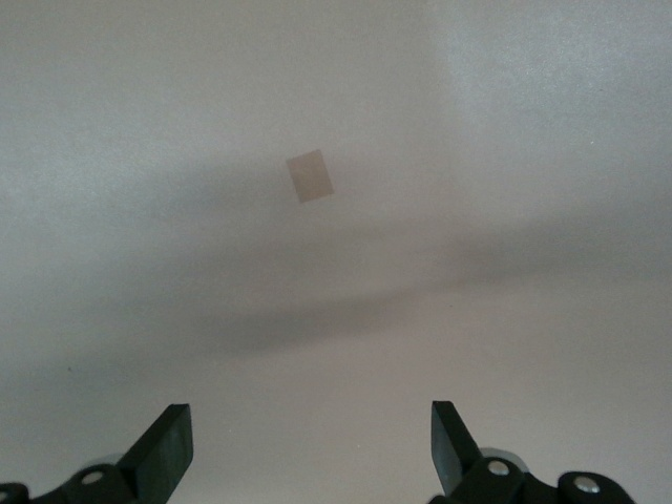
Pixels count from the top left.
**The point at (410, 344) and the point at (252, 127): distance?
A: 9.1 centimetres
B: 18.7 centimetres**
B

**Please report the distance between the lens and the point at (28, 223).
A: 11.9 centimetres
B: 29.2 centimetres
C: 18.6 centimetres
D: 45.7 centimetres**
B

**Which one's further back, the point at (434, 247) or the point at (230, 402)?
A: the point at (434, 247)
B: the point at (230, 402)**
B

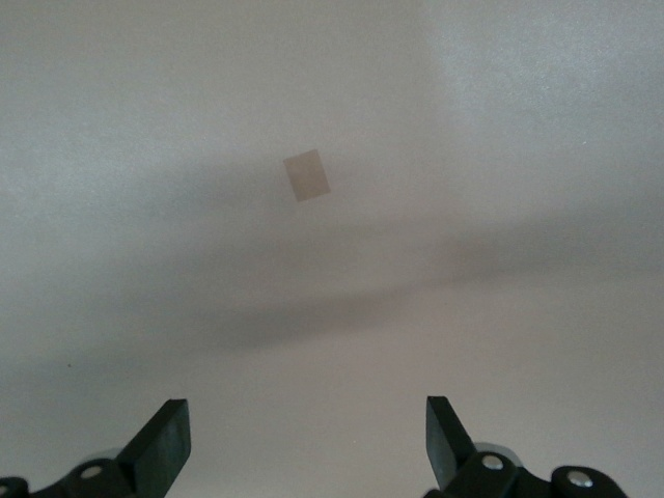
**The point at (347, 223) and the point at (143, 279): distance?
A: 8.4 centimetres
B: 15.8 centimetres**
B

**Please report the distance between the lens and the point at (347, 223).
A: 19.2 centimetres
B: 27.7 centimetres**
B

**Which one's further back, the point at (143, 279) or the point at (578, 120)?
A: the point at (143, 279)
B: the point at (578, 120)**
A

